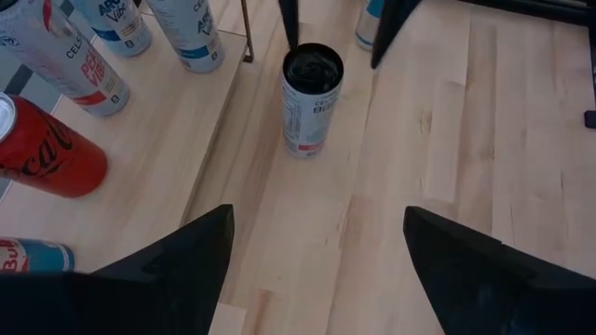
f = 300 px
### After the blue can at pixel (28,255) and the blue-tabbed slim can at pixel (367,27) trade places, the blue-tabbed slim can at pixel (367,27) ends up on which side of where it started in the image, left or right?
A. left
B. right
A

### Suppose scene points in front of the lens get negative z values. Which object's z is the maximum of the two, the blue can at pixel (28,255) or the blue-tabbed slim can at pixel (367,27)?
A. the blue-tabbed slim can
B. the blue can
B

### Which direction should the blue-tabbed slim can at pixel (367,27) be pushed, away from the camera or toward the camera, so it ends up the same distance from the lens as the blue can at pixel (28,255)?
A. away from the camera
B. toward the camera
B

### If the blue can at pixel (28,255) and the blue-tabbed slim can at pixel (367,27) swapped places, on which side of the blue-tabbed slim can at pixel (367,27) would the blue can at pixel (28,255) then be in the image, left or right?
A. right
B. left
A

